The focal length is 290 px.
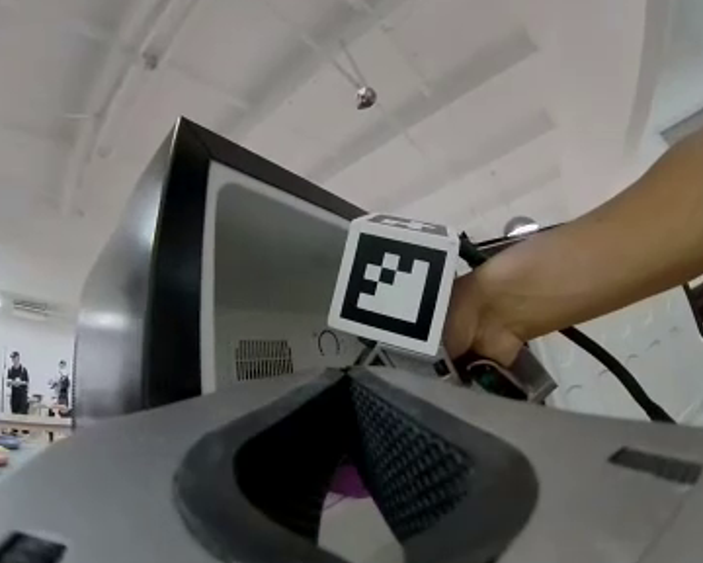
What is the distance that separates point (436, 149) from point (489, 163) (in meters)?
1.053

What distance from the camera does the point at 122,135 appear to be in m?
2.462

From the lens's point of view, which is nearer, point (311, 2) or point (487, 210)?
point (311, 2)

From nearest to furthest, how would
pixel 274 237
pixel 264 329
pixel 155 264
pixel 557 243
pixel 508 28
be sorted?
pixel 155 264
pixel 557 243
pixel 274 237
pixel 264 329
pixel 508 28

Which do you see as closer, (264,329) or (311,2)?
(264,329)

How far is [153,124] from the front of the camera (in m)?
2.519

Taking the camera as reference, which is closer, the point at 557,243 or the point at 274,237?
the point at 557,243

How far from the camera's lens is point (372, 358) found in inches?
6.74

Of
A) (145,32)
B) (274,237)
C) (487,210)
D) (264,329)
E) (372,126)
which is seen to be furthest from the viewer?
(487,210)

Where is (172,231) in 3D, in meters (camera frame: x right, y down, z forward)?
(-0.081, -0.020, 0.120)

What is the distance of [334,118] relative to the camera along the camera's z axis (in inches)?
118.00

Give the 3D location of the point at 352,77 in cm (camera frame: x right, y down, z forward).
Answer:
(2.0, -199.4, 244.1)

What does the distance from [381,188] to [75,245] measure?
15.232 feet

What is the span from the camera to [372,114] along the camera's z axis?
302.2 cm

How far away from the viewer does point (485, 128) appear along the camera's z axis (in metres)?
3.414

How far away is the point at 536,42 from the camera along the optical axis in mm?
2248

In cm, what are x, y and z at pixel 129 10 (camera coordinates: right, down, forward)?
(-178.3, -202.6, 133.6)

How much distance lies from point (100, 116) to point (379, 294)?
364.0 centimetres

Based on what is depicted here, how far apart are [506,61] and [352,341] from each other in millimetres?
3628

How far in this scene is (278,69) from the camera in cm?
230.7

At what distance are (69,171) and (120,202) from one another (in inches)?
33.77

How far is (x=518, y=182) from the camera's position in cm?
447.5

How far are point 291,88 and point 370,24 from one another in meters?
0.995
